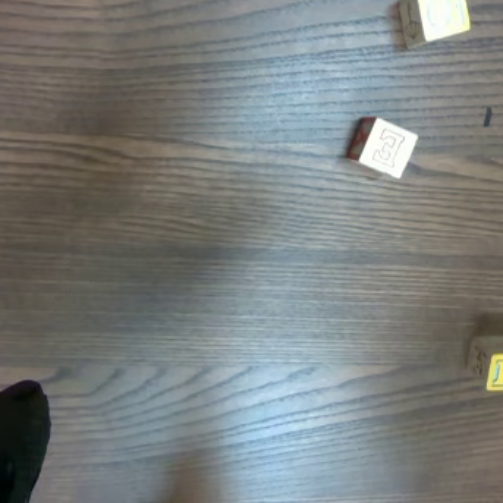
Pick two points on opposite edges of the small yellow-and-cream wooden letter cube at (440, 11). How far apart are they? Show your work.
Real size ≈ 4.0 cm
Edges: (401, 21), (467, 5)
Apparent size = sqrt((467 - 401)^2 + (21 - 5)^2) = 68 px
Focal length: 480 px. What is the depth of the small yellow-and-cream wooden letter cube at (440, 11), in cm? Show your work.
Depth = focal length * real size / apparent size = 480 * 4.0 / 68 = 28.2 cm
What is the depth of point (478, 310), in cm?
37.3
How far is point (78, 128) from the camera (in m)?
0.30
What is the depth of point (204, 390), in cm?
35.6
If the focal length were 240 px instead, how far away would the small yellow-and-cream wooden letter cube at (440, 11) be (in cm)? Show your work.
Depth = focal length * real size / apparent size = 240 * 4.0 / 68 = 14.1 cm
